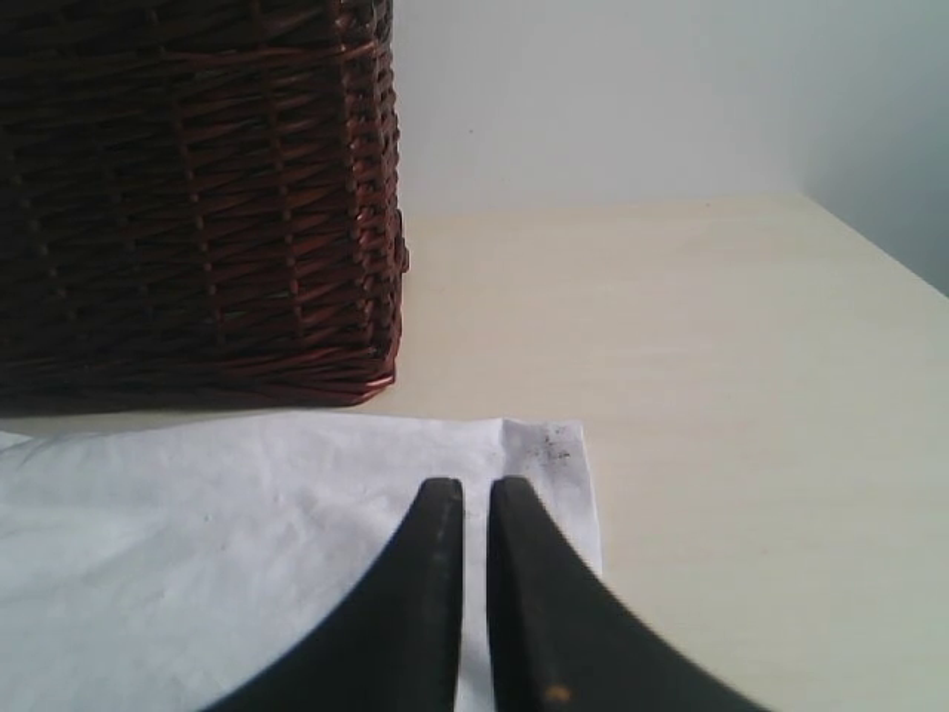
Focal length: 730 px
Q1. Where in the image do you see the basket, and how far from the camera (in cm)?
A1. (194, 195), 37.7 cm

